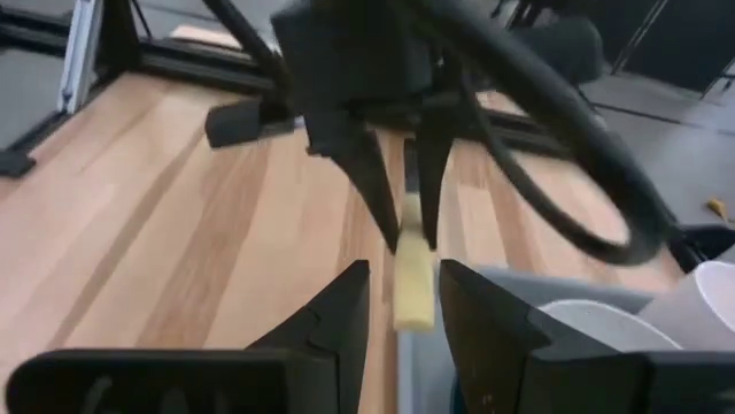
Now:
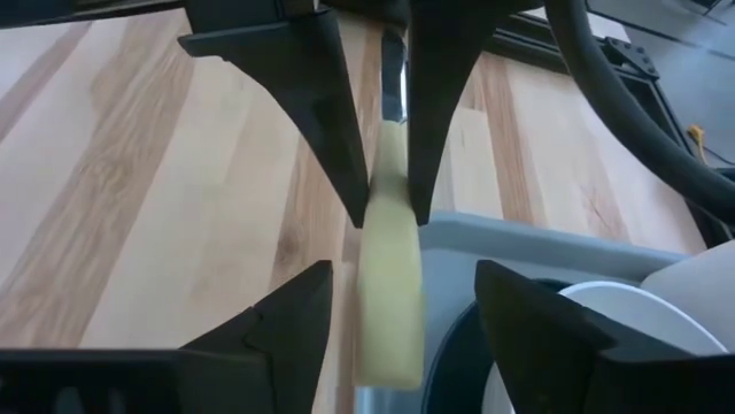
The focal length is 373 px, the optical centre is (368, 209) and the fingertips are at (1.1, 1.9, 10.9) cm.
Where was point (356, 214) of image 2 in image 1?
[391, 244]
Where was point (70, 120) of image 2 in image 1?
[186, 208]
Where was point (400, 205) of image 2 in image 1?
[418, 239]
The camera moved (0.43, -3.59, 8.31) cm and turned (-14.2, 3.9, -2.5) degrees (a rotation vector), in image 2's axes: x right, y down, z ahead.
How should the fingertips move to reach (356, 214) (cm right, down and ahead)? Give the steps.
Match in image 1: (391, 244)
Lens distortion: small
With the camera's turn undone = (391, 244) rotated by (14.2, -3.9, 2.5) degrees = (366, 151)
Shift in y = 151 - 214 = -63 px
Pixels from centre = 151 - 209 = -58 px
Depth = (focal length · move down - pixels from centre · move ahead) / shift = (373 · (-3.59) - (-58) · 8.31) / (-63) = (-1339.07 - (-481.98)) / (-63) = -857.09 / (-63) = 13.6 cm
Right of the camera = (x - centre x) · depth / focal length = (356 - 368) · 13.6 / 373 = -0.4 cm
Down from the camera = (y - centre y) · depth / focal length = (214 - 209) · 13.6 / 373 = 0.2 cm
Offset = (right, down, depth) - fingertips = (-0.4, 0.2, 13.6) - (1.1, 1.9, 10.9) = (-1.5, -1.7, 2.7) cm
Would closing now pinch that exact spot? no
